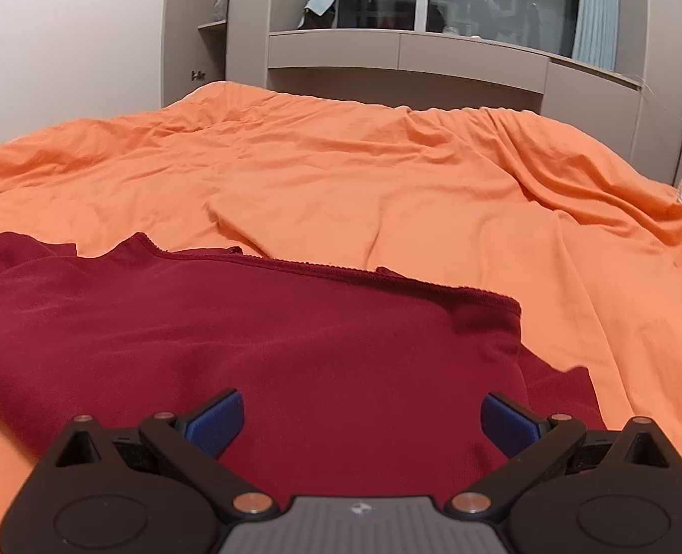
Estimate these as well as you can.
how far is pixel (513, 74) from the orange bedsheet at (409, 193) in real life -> 1282 mm
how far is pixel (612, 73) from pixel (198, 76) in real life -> 2225 mm
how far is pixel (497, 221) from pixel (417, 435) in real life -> 395 mm
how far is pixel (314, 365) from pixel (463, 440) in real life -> 93 mm
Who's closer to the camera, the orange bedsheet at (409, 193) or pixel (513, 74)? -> the orange bedsheet at (409, 193)
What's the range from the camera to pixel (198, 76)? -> 1929 mm
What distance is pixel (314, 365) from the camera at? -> 210 mm
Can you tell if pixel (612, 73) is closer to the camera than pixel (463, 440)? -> no
